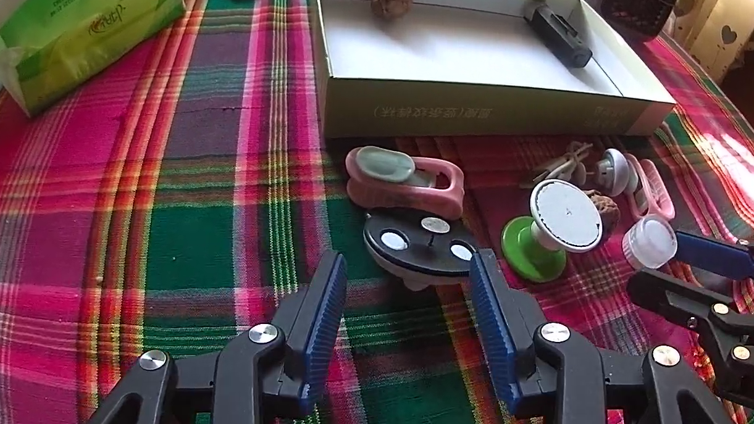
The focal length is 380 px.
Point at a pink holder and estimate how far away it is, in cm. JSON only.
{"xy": [371, 193], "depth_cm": 14.7}
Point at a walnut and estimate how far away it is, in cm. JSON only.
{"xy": [392, 1], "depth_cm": 23.5}
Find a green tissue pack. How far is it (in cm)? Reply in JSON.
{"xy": [100, 1], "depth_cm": 15.6}
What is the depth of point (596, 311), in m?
0.147
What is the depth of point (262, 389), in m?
0.063
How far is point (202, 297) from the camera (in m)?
0.117
